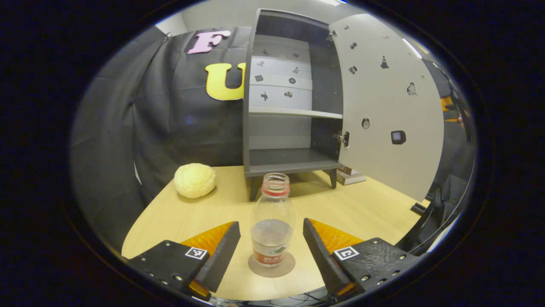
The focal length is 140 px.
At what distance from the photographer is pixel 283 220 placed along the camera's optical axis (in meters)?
0.146

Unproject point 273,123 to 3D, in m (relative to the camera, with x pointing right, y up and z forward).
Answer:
(0.009, 0.178, 0.618)

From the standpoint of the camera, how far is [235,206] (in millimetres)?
399

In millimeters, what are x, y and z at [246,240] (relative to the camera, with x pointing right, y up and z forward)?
(-59, -225, 261)

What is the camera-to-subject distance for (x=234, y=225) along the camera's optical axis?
5.00 inches

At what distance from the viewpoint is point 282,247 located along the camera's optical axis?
152 mm

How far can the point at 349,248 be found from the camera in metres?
0.065

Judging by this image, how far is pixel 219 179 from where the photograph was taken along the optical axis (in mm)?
572

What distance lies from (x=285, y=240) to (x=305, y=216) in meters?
0.233

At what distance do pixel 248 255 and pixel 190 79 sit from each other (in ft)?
2.983

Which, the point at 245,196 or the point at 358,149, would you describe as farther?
the point at 245,196

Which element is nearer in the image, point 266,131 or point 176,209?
point 176,209

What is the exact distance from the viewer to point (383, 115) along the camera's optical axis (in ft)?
0.834

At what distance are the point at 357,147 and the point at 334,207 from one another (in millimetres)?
234

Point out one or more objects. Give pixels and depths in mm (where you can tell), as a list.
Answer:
- coaster (272, 269)
- cabinet (289, 98): 610 mm
- bottle (272, 222): 143 mm

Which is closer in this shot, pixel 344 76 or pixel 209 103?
pixel 344 76

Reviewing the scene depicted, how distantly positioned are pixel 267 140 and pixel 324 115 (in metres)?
0.311

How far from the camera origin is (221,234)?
0.105 metres
